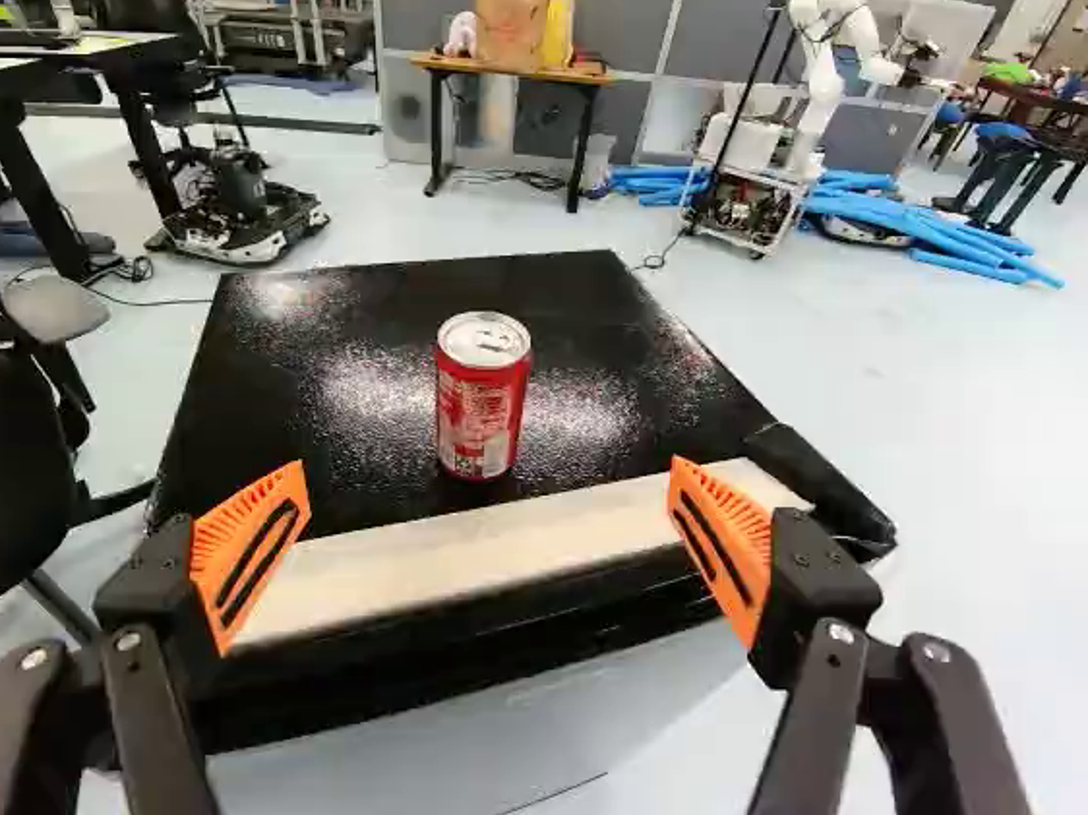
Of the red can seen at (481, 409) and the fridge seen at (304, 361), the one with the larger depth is the fridge.
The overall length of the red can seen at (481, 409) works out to 11.0 cm.
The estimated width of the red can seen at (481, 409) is 5.2 cm.
